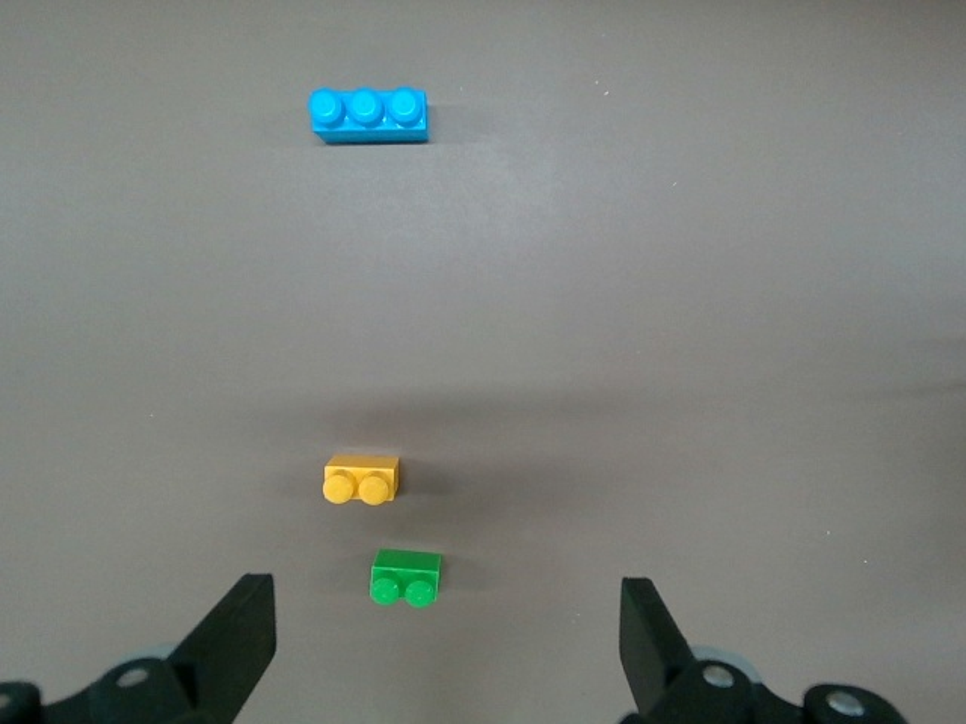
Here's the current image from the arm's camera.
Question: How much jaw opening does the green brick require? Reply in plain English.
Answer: Somewhere near 2.5 in.

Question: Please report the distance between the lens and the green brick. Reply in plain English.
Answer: Depth: 21.2 in.

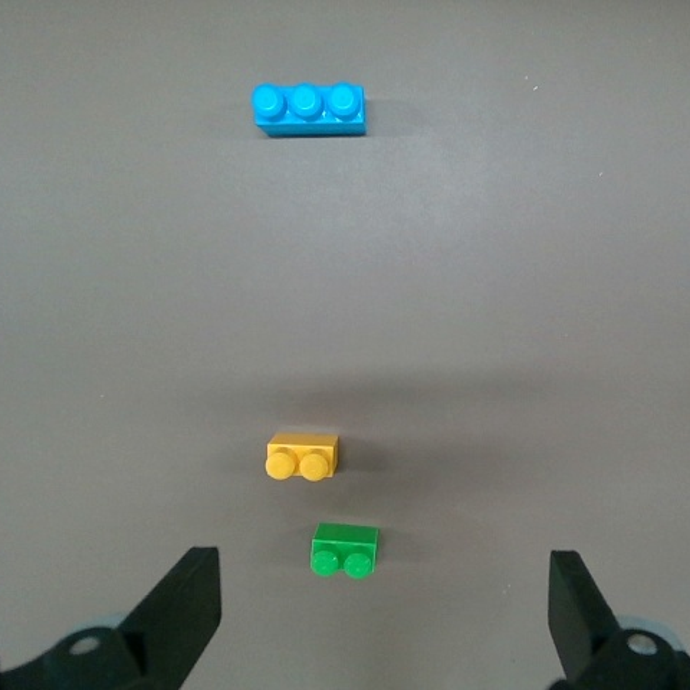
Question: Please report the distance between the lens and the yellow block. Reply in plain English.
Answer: Depth: 20.6 in.

